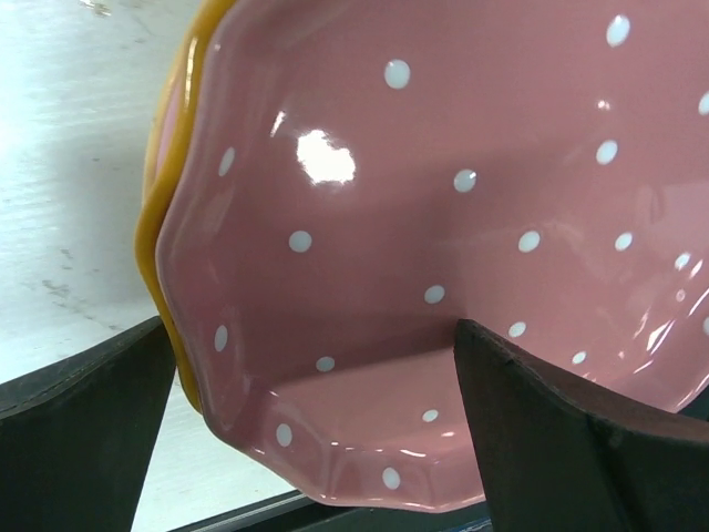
Prompt: distance camera the spot at x=582, y=300
Use metres. Just the number.
Response: 0.163

Prompt: Taking 0.093 m as the threshold, is the spot at x=679, y=174 beyond it from the camera? True or false?
Response: True

Prompt: Kindly provide the distance between the spot at x=562, y=407 and the spot at x=254, y=304. Use metres. Just the number.
Response: 0.080

Prompt: When you look at this picture and think about how far things are from the camera, which would you say is nearer, the spot at x=562, y=407 or the spot at x=420, y=400?
Response: spot at x=562, y=407

